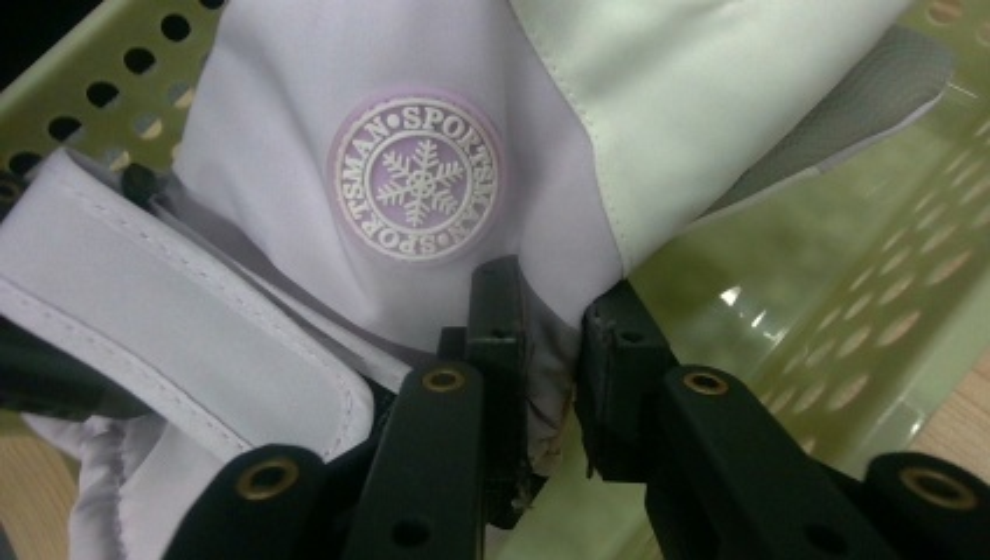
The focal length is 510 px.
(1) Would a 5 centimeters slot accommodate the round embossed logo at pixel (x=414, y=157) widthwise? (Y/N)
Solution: Y
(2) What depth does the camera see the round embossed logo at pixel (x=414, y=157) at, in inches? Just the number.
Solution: 3
